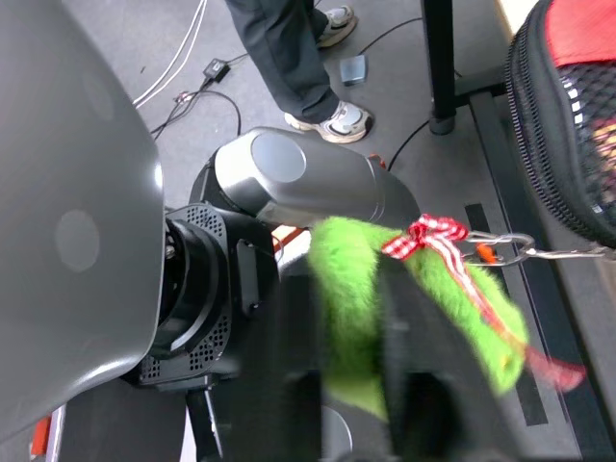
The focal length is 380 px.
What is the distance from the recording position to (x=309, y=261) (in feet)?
0.300

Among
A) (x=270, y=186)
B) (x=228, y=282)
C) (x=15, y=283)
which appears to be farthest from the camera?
(x=270, y=186)

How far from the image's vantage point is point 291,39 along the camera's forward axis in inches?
33.22

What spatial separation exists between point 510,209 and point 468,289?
31.98 inches

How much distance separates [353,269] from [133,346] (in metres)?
0.073

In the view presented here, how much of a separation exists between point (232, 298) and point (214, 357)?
1.04 inches

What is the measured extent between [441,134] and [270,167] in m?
0.797

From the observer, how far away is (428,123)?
977 mm

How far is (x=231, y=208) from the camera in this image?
290 millimetres

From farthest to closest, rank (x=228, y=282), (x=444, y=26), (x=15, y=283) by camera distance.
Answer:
(x=444, y=26)
(x=228, y=282)
(x=15, y=283)

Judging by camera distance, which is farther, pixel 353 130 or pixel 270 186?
pixel 353 130

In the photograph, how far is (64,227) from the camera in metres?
0.092

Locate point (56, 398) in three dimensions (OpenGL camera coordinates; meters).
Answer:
(-0.064, -0.044, -0.098)

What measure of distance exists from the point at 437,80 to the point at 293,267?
86.0cm

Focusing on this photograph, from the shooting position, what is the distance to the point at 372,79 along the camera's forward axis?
1.101 metres

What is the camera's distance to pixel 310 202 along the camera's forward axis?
0.315 meters

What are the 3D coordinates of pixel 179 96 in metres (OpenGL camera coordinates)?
(-0.431, 0.467, -1.320)

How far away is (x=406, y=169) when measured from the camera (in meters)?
0.974

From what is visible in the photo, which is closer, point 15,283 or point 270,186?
point 15,283

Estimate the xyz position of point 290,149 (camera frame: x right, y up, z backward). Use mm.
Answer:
(-10, 65, -306)

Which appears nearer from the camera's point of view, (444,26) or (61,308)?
(61,308)

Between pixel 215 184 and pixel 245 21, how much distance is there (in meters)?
0.662

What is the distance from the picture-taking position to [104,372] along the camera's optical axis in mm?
109
